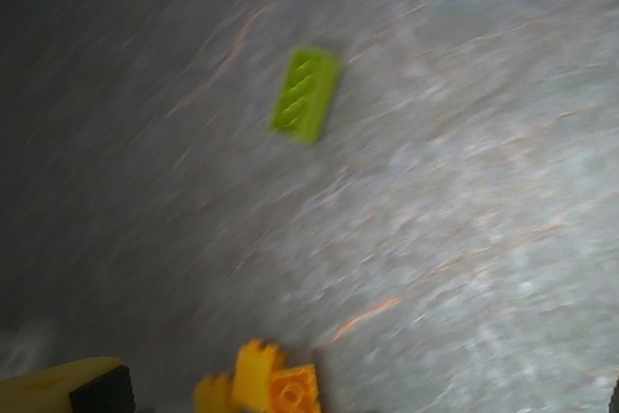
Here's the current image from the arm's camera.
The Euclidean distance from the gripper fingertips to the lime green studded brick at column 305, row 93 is 28.5 centimetres.
